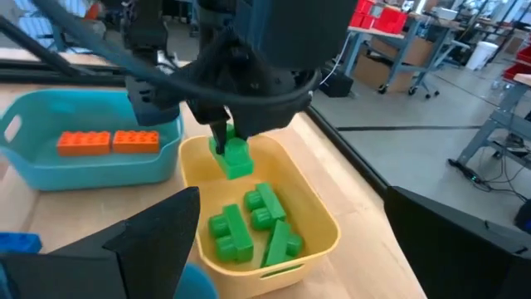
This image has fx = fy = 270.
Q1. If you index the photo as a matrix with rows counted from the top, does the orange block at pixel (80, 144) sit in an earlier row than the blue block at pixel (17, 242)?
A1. yes

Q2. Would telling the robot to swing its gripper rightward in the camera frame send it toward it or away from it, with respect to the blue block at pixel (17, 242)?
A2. away from it

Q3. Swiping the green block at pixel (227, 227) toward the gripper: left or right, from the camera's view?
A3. right

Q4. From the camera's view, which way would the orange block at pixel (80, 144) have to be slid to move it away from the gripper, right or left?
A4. left

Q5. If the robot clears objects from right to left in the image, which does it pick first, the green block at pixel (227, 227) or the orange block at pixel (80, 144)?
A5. the green block

